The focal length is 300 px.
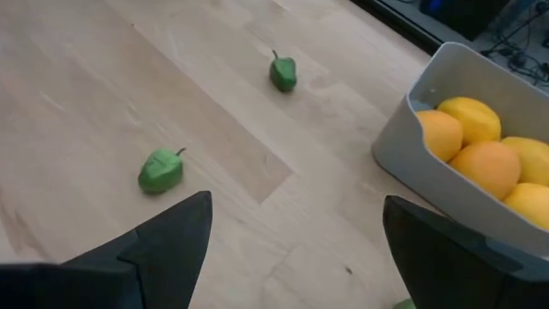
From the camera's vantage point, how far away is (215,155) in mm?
282

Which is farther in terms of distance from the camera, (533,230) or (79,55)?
(79,55)

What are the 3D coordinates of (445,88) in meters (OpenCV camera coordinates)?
(0.198, -0.077, 0.347)

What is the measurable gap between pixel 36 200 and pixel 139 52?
0.596 ft

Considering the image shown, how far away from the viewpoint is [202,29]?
0.368m

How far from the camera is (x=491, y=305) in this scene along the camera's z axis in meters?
0.062

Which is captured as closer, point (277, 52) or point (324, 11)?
point (277, 52)

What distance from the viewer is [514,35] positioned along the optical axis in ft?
7.317

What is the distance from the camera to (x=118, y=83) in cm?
30.3

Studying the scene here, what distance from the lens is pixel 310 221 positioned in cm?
26.6

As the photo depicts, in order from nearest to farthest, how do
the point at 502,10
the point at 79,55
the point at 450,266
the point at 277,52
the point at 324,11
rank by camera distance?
the point at 450,266
the point at 79,55
the point at 277,52
the point at 324,11
the point at 502,10

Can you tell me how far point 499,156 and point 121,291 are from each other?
326 millimetres

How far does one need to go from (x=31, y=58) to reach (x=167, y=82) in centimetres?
13.5

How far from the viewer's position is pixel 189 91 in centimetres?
31.5

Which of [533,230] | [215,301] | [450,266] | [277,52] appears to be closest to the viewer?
[450,266]

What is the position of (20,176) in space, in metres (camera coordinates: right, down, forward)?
(-0.204, 0.017, 0.238)

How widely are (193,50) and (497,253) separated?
0.346m

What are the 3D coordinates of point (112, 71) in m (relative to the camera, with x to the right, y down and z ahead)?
(-0.169, -0.086, 0.308)

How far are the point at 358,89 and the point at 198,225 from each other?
1.053 feet

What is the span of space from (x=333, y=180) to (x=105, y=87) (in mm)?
244

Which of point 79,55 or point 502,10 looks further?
point 502,10

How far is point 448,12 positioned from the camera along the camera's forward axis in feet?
6.880

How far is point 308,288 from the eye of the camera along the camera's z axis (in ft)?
0.778
